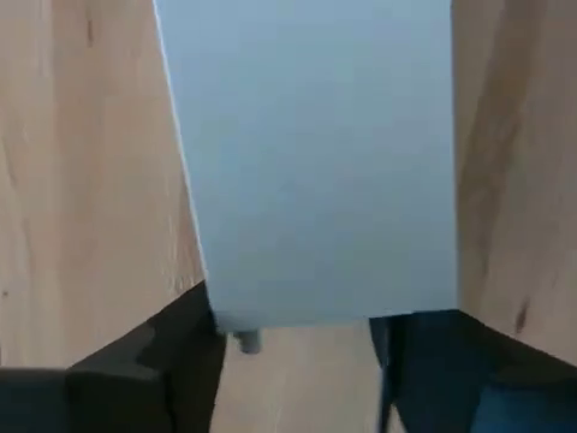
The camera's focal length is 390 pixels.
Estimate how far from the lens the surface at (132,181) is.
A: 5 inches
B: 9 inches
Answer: A
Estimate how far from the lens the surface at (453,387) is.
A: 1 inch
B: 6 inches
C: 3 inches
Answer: C
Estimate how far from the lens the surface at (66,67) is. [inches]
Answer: 5 inches
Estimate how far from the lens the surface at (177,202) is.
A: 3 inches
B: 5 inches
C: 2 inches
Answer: B
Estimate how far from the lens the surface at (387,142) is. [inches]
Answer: 3 inches
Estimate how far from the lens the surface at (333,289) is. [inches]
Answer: 3 inches
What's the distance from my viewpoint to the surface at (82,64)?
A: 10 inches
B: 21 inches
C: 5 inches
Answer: C
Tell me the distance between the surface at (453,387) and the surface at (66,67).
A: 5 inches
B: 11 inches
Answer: A
